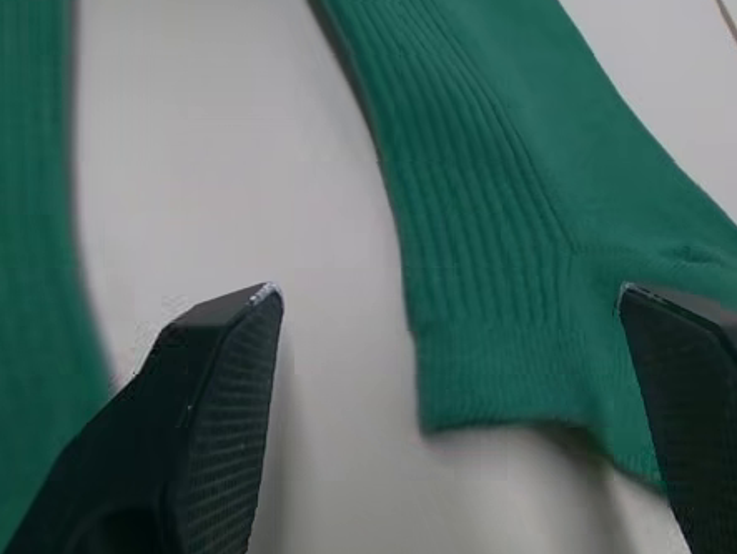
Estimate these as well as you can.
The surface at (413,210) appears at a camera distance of one hundred thirty-seven millimetres.
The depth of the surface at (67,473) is sixty-three millimetres.
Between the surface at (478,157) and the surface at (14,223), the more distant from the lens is the surface at (478,157).
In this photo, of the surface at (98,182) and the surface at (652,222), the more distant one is the surface at (652,222).
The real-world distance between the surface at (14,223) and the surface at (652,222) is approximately one hundred thirty-six millimetres.
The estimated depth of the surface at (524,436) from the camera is one hundred twenty-nine millimetres.
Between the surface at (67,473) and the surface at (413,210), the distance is eighty-nine millimetres.
